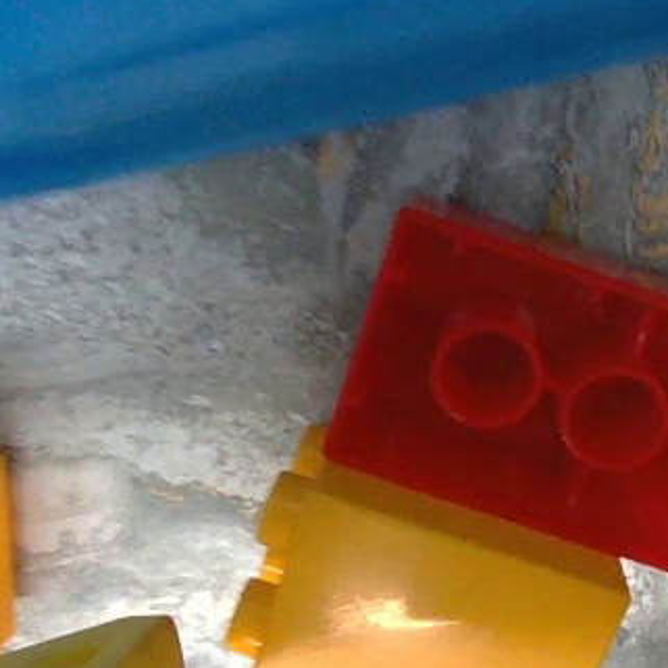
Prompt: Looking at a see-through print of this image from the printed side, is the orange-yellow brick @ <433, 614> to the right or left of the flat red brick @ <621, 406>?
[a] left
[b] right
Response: a

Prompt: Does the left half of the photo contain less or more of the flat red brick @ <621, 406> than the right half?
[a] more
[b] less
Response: b

